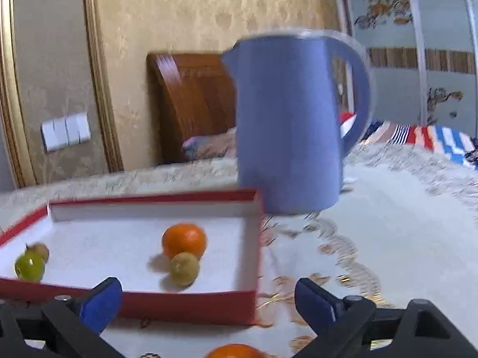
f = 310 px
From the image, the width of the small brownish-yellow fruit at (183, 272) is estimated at 2.5 centimeters.
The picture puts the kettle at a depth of 36.3 centimeters.
